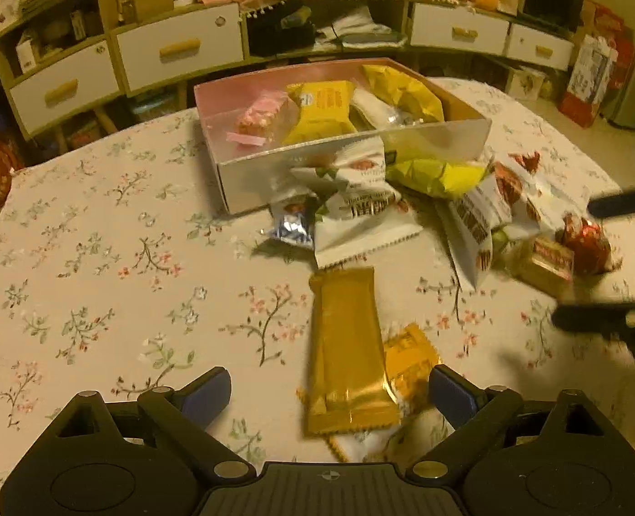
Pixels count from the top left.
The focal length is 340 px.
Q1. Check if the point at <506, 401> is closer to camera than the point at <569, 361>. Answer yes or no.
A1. yes

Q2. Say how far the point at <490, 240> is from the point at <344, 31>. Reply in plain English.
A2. I get 1048 mm.

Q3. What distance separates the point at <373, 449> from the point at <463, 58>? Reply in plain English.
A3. About 1642 mm, straight-line.

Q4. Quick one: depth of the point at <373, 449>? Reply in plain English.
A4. 146 mm from the camera.

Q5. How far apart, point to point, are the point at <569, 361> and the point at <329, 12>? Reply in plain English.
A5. Close to 1168 mm.

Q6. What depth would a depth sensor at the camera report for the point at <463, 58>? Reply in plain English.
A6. Looks like 1263 mm.

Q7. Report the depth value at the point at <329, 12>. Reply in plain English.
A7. It's about 917 mm away.

